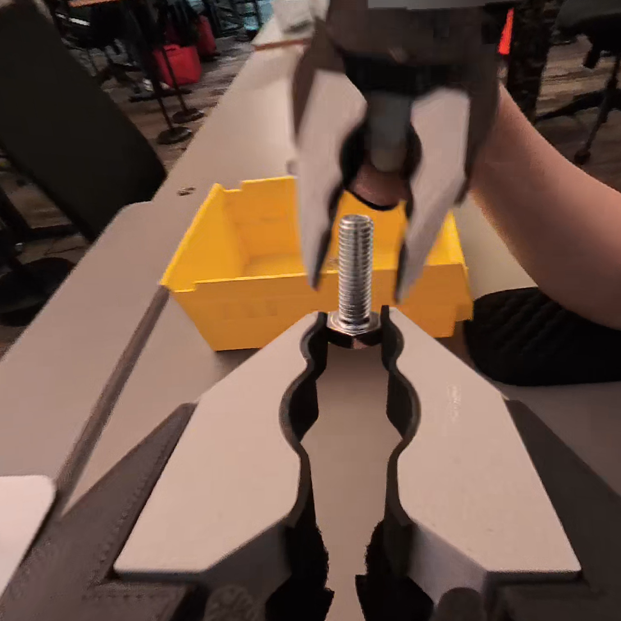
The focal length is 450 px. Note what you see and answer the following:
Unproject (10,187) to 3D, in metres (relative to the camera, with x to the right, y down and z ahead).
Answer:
(-1.865, -0.744, 3.186)

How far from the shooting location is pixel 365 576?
29.8cm

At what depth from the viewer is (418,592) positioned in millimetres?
282

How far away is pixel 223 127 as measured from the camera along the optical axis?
3.983ft

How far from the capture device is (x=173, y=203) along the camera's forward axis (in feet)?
2.776

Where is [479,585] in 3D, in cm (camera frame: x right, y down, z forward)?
(2.4, 3.9, 5.7)

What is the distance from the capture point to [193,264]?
1.672 ft

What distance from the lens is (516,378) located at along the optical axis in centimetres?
39.5

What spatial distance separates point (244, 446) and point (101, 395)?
0.464 metres

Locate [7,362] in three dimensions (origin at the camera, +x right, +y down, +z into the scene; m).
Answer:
(-0.352, 0.067, 0.571)

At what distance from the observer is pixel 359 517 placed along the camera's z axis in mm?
333

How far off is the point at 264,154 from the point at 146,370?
656 millimetres

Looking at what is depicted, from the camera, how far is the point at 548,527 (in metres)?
0.063

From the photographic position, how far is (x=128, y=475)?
8.0 cm
